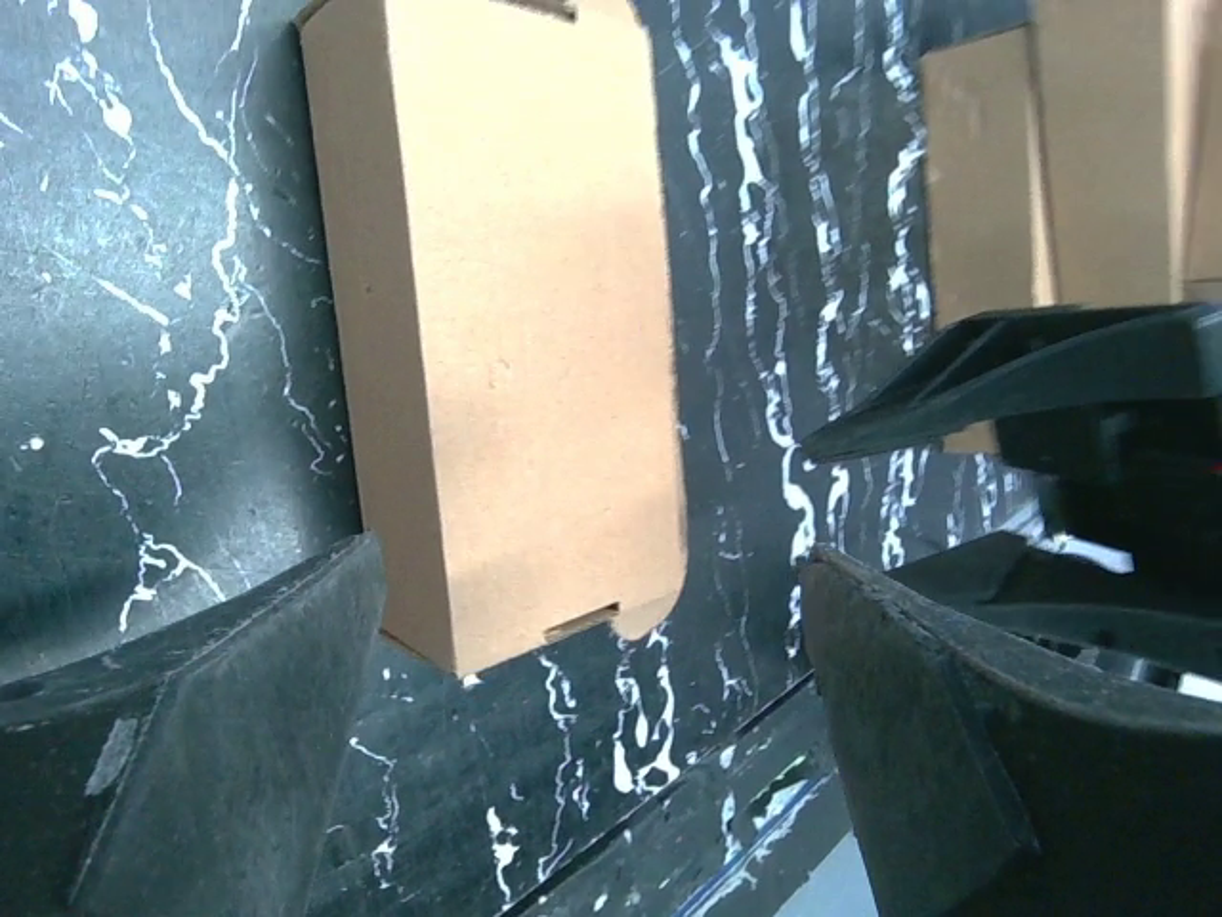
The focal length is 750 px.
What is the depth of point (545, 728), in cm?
29.2
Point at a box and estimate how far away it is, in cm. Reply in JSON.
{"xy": [1117, 62], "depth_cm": 40.1}
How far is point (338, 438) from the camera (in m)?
0.227
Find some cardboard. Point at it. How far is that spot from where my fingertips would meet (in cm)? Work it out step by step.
Where the fingertips would meet: pixel (588, 559), depth ≈ 14.9 cm
Cardboard: pixel (489, 180), depth ≈ 19.5 cm
Ahead = object depth - fingertip depth = 19.5 - 14.9 = 4.6 cm
Right of the fingertips ≈ -2.6 cm
Down from the fingertips ≈ -9.3 cm
Straight-line distance = sqrt(ahead^2 + right^2 + down^2) = sqrt(4.6^2 + (-2.6)^2 + (-9.3)^2) = 10.7 cm
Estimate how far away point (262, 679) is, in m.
0.098
